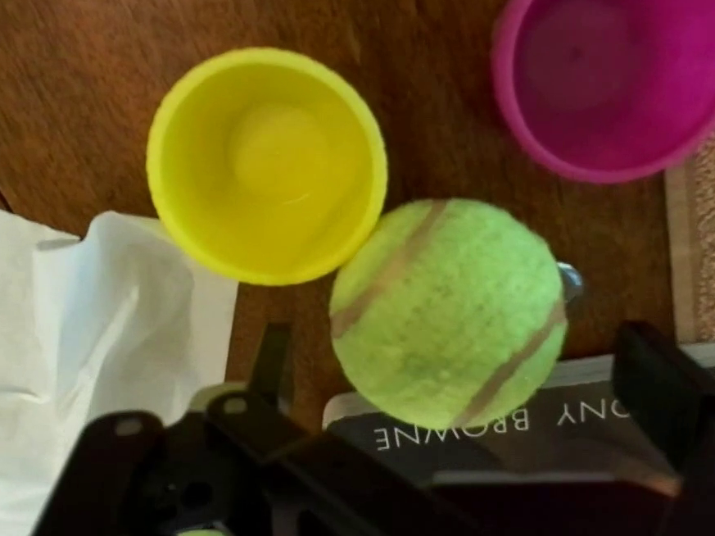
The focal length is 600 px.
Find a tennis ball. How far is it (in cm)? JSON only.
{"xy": [448, 316], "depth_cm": 13.8}
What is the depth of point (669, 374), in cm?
13.3
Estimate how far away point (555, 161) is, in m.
0.149
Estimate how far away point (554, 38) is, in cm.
16.7
